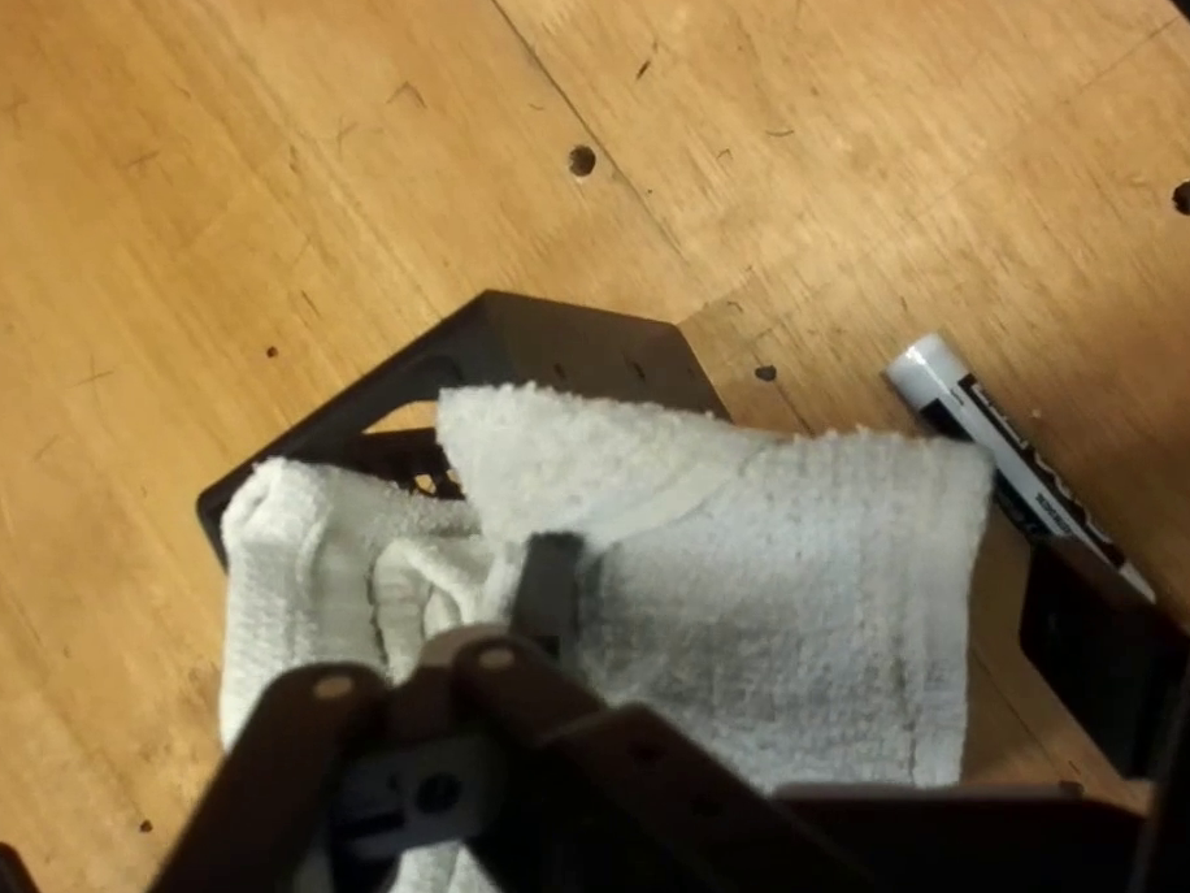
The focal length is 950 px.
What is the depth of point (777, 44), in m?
0.282
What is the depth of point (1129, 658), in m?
0.130
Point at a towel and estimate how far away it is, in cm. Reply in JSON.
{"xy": [777, 546], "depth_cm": 14.8}
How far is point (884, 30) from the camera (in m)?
0.272
